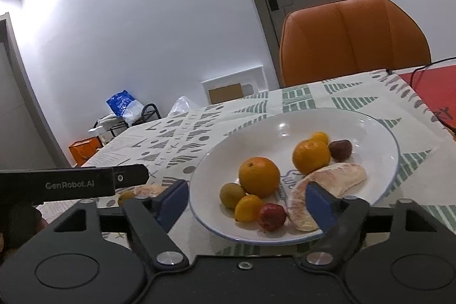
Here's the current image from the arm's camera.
The reddish fruit at <273, 213> width? 2.2 cm
What depth would a depth sensor at the camera report for the reddish fruit at <273, 213>? 19.9 cm
Find the distance between the white plate and the camera. 31.9 cm
Calculate the distance from the peeled pinkish segment at <337, 177> to the reddish fruit at <273, 213>. 6.8 cm
